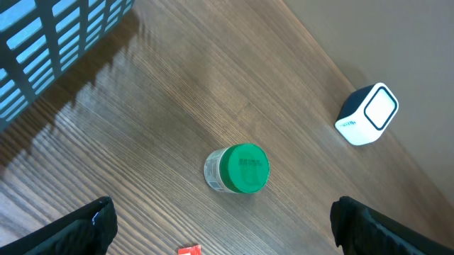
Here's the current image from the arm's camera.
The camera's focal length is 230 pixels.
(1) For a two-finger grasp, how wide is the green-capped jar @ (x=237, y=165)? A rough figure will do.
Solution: Close to 6cm.
